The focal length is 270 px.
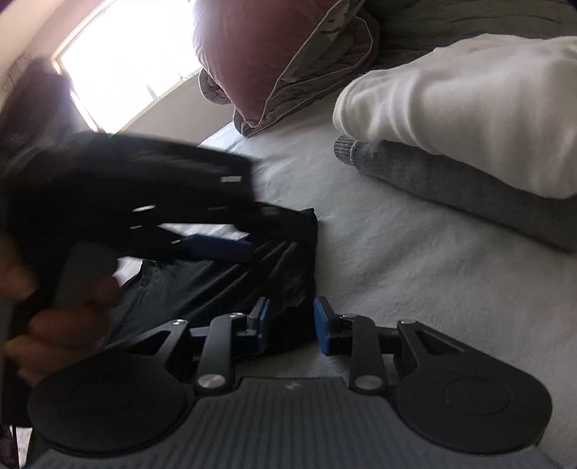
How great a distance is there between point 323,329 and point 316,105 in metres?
0.56

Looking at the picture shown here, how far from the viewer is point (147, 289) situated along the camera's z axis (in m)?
0.29

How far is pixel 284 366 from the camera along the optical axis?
0.452 feet

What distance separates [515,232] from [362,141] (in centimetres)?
11.9

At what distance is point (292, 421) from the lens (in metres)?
0.04

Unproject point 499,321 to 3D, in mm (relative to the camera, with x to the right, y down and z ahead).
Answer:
(95, 37, 91)

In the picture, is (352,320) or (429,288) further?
(429,288)

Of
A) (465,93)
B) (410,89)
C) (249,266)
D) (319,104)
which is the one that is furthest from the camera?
(319,104)

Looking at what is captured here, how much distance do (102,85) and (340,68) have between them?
8.111 feet

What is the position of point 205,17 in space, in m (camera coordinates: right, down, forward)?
(-0.195, -0.509, 0.434)

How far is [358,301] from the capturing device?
145mm

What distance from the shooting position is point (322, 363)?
0.13 metres

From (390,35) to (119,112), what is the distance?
97.07 inches

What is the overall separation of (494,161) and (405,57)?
570 mm

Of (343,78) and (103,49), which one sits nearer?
(343,78)

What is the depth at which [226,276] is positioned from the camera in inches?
8.55

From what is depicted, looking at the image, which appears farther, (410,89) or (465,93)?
(410,89)

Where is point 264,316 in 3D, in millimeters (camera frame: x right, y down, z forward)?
(-10, 31, 105)

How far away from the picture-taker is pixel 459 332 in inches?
3.94

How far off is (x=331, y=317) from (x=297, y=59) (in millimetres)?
508

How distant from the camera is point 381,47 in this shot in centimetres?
55.6

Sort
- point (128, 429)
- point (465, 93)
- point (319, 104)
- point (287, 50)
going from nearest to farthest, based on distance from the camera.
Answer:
1. point (128, 429)
2. point (465, 93)
3. point (287, 50)
4. point (319, 104)

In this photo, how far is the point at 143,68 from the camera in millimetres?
1795
